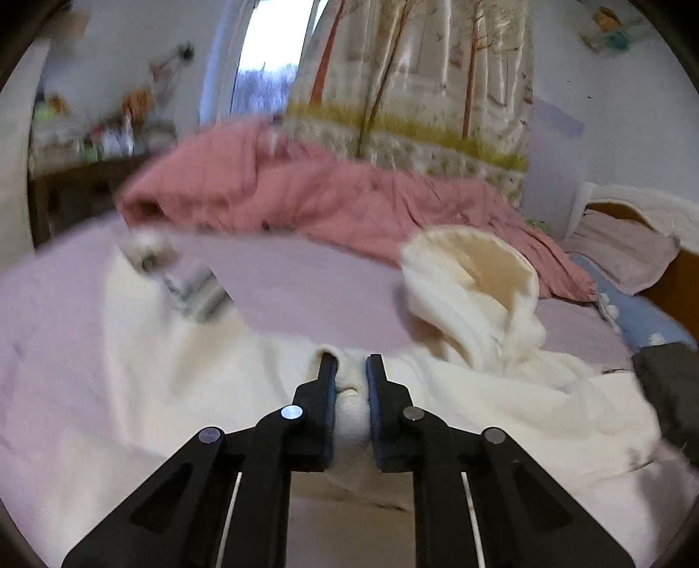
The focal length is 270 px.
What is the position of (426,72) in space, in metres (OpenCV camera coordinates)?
(0.337, -0.938, 0.828)

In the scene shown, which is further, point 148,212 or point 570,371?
point 148,212

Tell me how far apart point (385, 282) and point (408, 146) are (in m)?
0.829

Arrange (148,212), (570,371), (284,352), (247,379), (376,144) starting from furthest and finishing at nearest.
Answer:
1. (376,144)
2. (148,212)
3. (570,371)
4. (284,352)
5. (247,379)

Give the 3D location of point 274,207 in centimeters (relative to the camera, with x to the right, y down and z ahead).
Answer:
(-16.3, -19.0, 56.8)

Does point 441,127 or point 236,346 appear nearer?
point 236,346

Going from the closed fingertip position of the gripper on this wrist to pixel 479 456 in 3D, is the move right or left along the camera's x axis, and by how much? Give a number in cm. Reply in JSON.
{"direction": "right", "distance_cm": 3.8}

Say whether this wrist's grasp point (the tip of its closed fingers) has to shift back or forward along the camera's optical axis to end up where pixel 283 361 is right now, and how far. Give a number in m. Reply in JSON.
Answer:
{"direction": "forward", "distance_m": 0.079}

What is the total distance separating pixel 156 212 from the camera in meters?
0.544

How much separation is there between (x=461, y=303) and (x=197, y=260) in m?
0.443

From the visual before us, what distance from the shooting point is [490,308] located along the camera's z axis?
309 millimetres

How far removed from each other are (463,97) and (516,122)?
28.8cm

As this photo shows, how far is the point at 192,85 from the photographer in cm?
101.6

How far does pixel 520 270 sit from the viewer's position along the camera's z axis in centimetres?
31.0

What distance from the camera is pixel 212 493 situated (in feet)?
0.152

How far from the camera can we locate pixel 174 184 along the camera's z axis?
0.504 metres

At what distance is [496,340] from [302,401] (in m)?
0.266

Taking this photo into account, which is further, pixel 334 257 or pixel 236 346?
pixel 334 257

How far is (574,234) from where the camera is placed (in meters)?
0.915

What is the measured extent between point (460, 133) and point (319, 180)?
0.794 meters

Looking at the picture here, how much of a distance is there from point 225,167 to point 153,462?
59.5cm

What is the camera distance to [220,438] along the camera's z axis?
6.2 centimetres

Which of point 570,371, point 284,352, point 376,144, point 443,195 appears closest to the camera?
point 284,352

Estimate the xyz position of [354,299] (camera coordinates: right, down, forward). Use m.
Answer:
(0.011, 0.010, 0.416)

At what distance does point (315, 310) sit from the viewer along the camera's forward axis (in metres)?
0.369

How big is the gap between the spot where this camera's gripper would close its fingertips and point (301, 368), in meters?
0.084

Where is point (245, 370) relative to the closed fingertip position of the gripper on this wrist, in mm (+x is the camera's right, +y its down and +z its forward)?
(-81, 28, 67)
